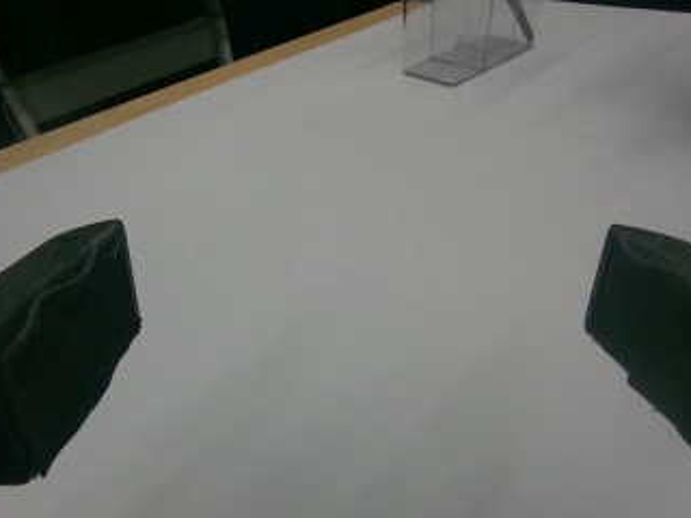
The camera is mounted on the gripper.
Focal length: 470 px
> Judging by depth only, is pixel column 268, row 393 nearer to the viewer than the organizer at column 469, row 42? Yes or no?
Yes.
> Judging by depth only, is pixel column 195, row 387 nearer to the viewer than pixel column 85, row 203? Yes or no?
Yes.
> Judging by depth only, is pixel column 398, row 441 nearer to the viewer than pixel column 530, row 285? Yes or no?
Yes.
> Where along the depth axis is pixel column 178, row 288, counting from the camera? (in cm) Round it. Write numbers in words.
Twenty-three centimetres.
